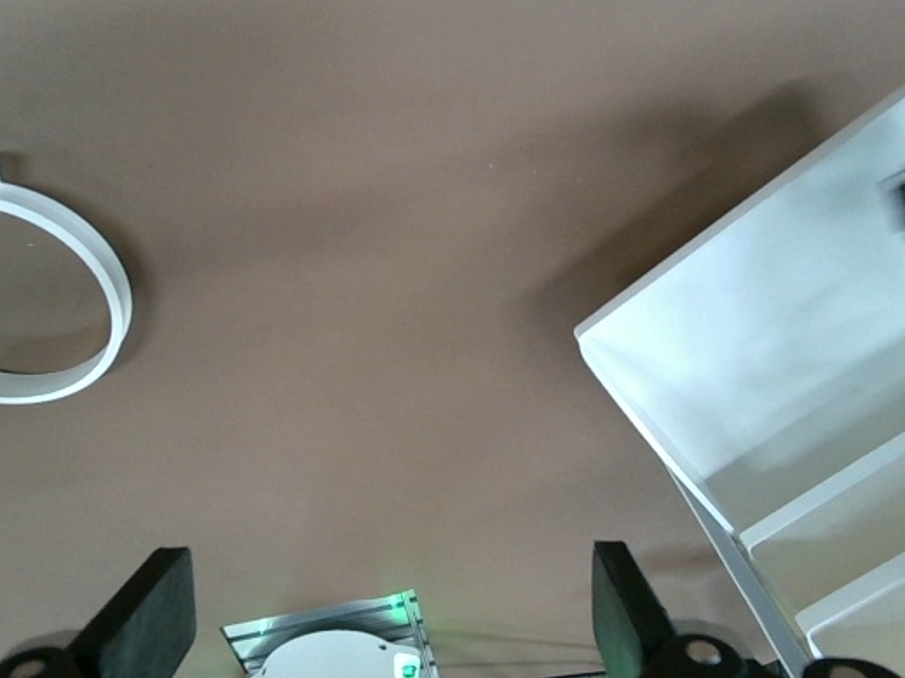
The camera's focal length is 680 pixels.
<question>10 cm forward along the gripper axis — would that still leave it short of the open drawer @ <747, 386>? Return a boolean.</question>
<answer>True</answer>
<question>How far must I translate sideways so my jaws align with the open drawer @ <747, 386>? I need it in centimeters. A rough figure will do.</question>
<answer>23 cm to the right.</answer>
